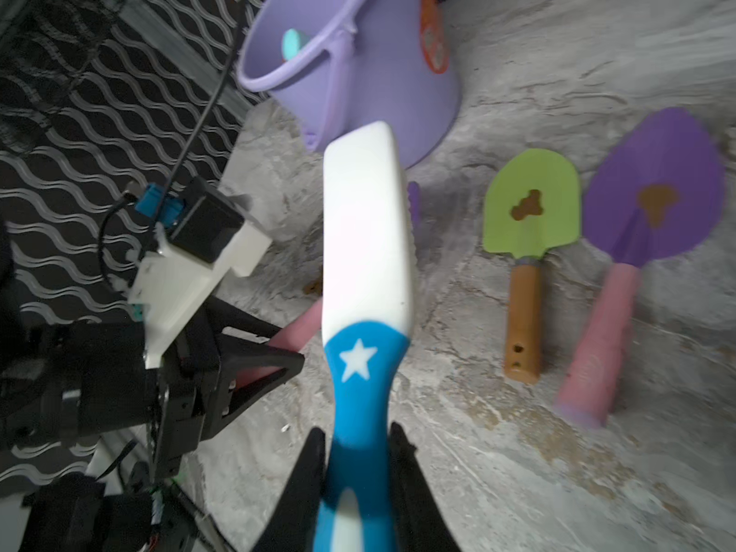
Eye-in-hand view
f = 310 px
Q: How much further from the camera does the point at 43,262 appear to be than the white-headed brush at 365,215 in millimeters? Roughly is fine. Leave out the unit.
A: 406
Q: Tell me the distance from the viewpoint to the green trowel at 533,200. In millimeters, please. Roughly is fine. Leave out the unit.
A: 276
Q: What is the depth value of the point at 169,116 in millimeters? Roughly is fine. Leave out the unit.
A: 682
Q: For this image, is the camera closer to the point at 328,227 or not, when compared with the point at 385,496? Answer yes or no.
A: no
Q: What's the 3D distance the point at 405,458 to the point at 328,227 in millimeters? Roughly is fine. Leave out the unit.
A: 78
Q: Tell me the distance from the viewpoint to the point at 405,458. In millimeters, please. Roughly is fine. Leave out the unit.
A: 76
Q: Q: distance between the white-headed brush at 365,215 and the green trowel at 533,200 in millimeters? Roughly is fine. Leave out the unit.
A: 220
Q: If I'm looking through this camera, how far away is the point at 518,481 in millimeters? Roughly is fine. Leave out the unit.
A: 219
